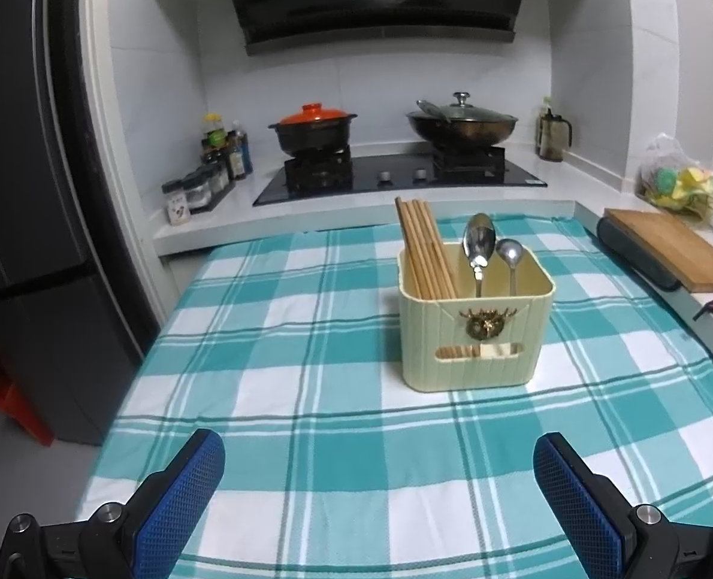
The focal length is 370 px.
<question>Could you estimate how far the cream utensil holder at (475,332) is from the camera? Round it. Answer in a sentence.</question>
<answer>The cream utensil holder at (475,332) sits about 35 cm away.</answer>
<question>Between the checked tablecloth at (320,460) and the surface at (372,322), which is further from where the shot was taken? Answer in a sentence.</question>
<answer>It's the surface at (372,322).</answer>
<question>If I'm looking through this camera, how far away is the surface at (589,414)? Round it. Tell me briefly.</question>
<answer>33 cm, roughly.</answer>
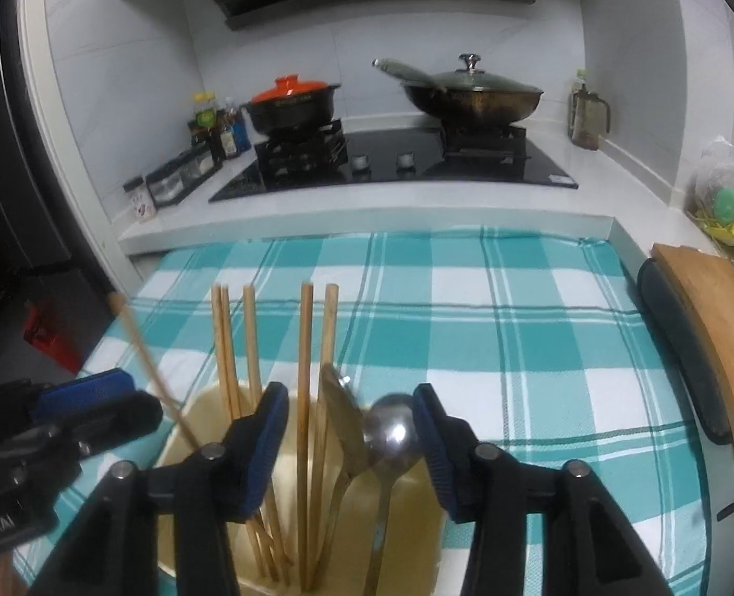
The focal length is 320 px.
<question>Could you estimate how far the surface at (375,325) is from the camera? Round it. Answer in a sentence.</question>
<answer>The surface at (375,325) sits about 37 cm away.</answer>
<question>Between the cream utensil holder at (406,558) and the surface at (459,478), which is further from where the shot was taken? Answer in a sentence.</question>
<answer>It's the cream utensil holder at (406,558).</answer>
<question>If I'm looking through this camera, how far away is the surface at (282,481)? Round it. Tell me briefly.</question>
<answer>24 cm, roughly.</answer>
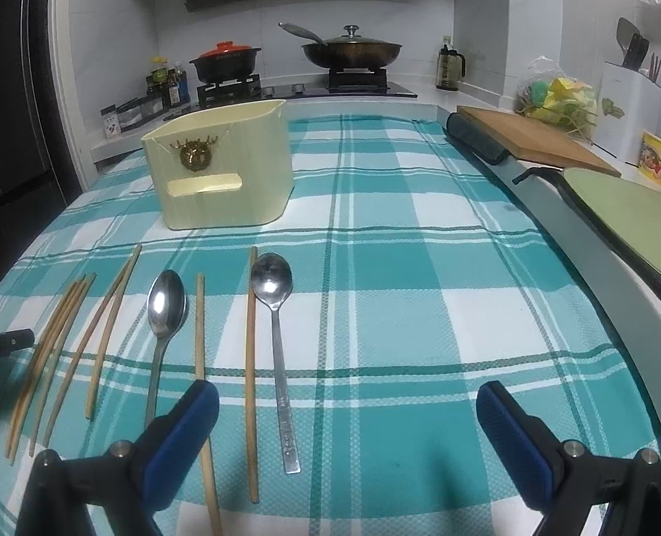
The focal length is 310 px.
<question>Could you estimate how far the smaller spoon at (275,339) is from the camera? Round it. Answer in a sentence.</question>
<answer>The smaller spoon at (275,339) sits about 22 cm away.</answer>
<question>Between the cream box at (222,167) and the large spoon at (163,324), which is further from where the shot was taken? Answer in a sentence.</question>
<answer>It's the cream box.</answer>
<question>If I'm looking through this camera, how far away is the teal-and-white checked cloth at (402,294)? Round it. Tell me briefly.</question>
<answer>25 cm, roughly.</answer>
